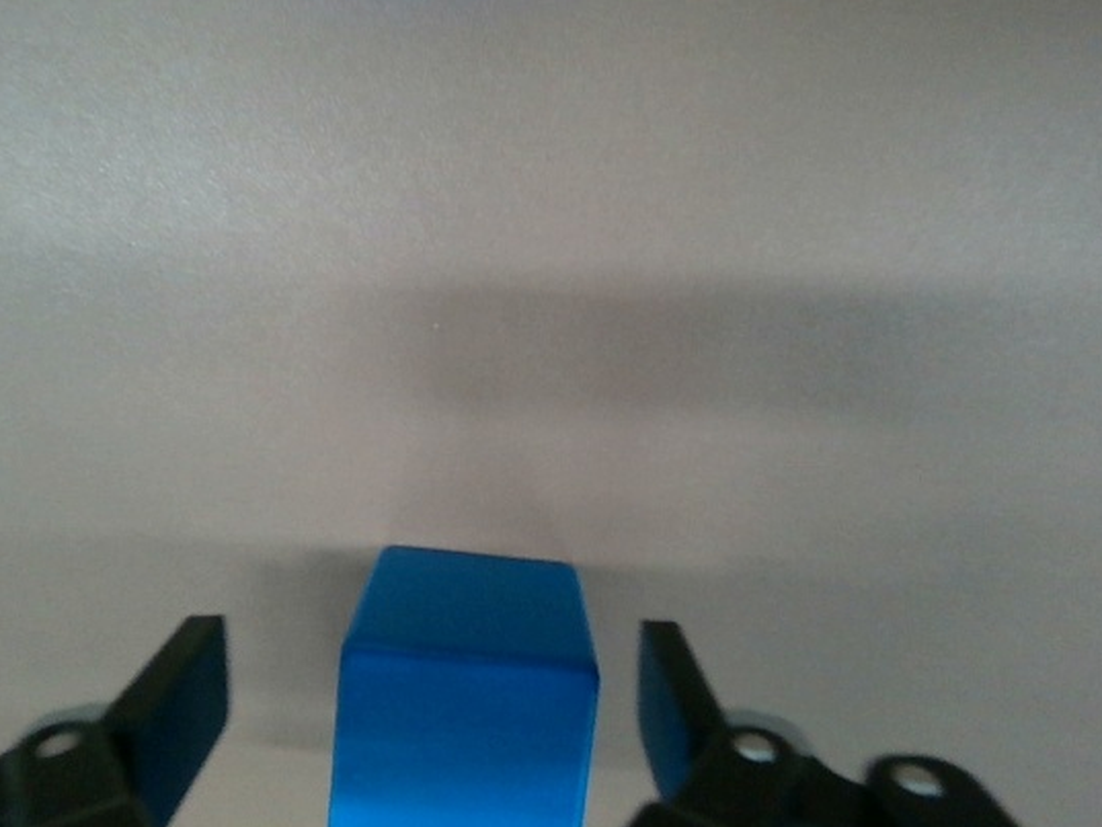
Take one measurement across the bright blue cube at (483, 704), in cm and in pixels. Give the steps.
True size ~ 5.1 cm
Opposite edges: (336, 695), (596, 712)
Apparent size = sqrt((596 - 336)**2 + (712 - 695)**2) = 261 px
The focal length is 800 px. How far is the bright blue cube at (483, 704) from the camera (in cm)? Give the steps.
Distance from the camera = focal length * true size / apparent size = 800 * 5.1 / 261 = 15.6 cm
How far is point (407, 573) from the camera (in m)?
0.185
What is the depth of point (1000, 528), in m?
0.200
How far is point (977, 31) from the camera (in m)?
0.181
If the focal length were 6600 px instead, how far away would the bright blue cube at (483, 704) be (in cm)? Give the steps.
Distance from the camera = focal length * true size / apparent size = 6600 * 5.1 / 261 = 129.0 cm
